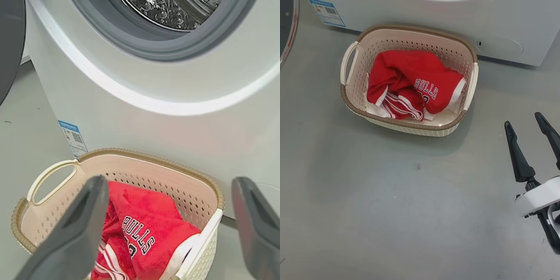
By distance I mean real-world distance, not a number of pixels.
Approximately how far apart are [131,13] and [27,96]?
31.70 inches

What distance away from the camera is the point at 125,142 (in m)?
0.576

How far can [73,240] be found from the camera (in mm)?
86

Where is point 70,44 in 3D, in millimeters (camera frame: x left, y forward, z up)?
(111, 531, 150)

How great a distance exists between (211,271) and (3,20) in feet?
1.608

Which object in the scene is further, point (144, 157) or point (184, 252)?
point (144, 157)

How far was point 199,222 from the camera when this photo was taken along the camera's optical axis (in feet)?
1.575

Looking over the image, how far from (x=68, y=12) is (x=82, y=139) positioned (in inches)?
10.13

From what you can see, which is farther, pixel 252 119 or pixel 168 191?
pixel 168 191

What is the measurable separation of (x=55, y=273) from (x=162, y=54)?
0.404 m

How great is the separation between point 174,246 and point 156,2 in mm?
335

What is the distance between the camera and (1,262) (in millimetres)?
574

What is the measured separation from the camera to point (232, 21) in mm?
370

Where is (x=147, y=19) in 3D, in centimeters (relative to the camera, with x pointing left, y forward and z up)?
(-1.0, 46.8, 16.6)

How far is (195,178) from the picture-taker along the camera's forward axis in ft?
1.551

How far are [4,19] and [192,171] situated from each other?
352 millimetres

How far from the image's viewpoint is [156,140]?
0.521 m

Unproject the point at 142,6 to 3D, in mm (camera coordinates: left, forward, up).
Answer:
(-4, 467, 183)

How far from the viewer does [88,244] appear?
0.298 ft

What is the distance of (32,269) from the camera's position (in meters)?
0.077
